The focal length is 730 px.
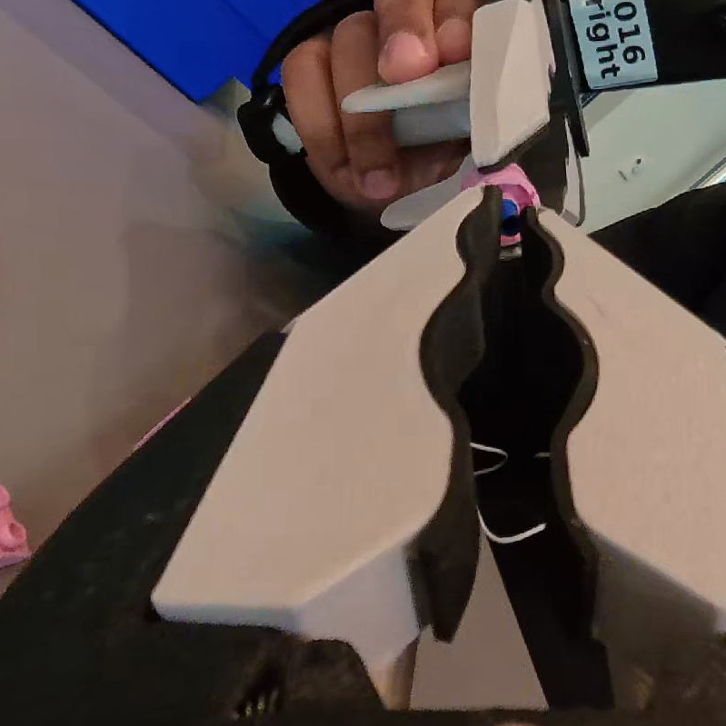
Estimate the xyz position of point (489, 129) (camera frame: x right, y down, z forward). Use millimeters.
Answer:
(28, -51, 152)

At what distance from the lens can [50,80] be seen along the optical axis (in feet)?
0.969

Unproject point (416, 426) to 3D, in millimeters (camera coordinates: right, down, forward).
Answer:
(7, 7, 84)

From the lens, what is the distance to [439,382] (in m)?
0.093

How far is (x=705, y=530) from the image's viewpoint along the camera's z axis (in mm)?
68

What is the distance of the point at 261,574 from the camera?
0.073 meters

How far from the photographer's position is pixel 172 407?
0.222m

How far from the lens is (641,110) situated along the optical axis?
2934 mm

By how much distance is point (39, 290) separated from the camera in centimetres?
21.4

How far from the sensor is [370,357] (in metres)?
0.095

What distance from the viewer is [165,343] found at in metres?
0.239

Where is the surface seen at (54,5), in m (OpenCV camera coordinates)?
(-0.130, -0.160, 0.343)
